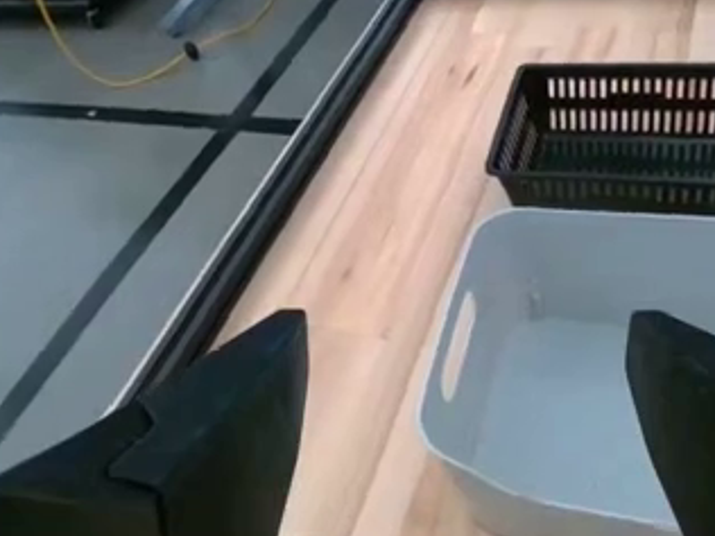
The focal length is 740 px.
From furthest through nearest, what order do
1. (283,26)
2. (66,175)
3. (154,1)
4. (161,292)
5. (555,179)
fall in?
(154,1), (283,26), (66,175), (161,292), (555,179)

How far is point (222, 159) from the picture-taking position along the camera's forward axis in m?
2.056

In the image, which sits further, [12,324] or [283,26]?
[283,26]

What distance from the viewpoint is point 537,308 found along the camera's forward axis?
0.397 m

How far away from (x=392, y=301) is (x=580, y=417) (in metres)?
0.134

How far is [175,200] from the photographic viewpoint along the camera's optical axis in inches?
78.38

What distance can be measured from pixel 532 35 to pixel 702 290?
12.74 inches

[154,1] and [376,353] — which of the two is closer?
[376,353]

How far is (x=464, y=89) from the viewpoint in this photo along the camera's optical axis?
57.3cm

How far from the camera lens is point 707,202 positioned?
0.385 meters

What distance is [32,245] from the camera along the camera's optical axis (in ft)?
6.590

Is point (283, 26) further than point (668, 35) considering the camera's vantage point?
Yes

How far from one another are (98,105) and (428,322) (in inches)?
88.88

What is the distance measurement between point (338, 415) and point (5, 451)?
4.571ft

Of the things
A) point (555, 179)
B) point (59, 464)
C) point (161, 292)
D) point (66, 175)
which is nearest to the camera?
point (59, 464)

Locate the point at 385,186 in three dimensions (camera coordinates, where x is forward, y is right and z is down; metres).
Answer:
(0.519, 0.021, -0.058)

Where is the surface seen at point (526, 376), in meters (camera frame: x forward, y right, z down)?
(0.384, 0.089, 0.057)

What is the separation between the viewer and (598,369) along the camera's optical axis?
0.376 m

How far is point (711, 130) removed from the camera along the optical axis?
0.457 m

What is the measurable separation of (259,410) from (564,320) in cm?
33.9

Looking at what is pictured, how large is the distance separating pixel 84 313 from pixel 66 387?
208 millimetres

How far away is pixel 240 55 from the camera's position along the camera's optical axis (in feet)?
7.977

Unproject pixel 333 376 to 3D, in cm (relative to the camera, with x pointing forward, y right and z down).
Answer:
(42.0, -1.3, 6.1)
